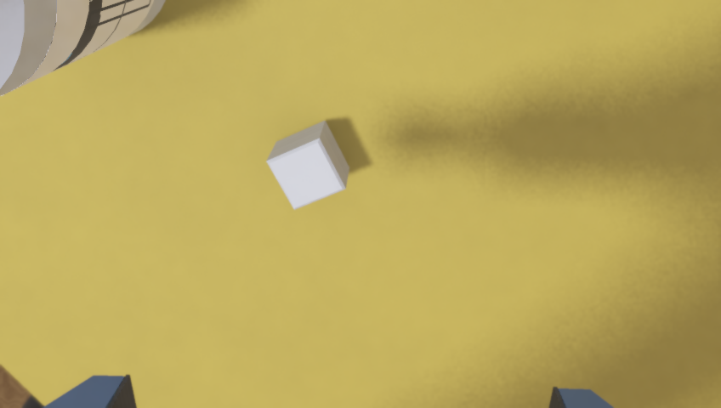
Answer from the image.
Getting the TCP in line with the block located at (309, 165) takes 2 cm to the left and 1 cm up.
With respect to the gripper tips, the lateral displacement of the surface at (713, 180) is 15 cm to the right.
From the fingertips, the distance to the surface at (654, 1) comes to 19 cm.
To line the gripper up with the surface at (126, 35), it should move 9 cm to the left and 6 cm up.
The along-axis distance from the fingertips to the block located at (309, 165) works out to 11 cm.
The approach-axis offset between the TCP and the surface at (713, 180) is 13 cm.
